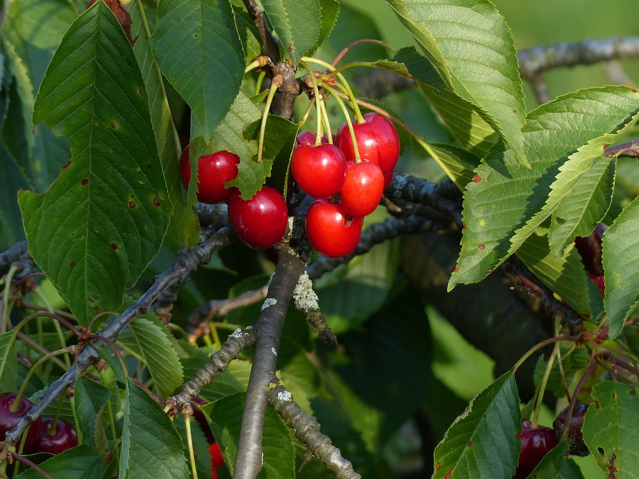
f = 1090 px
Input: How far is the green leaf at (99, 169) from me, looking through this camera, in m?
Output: 0.381 meters
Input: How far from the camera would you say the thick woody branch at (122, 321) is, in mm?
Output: 396 millimeters
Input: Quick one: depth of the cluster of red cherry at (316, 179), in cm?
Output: 39.2 centimeters
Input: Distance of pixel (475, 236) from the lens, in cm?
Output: 38.9 centimeters
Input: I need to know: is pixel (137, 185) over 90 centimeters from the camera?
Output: no
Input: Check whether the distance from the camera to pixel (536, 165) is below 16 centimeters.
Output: no
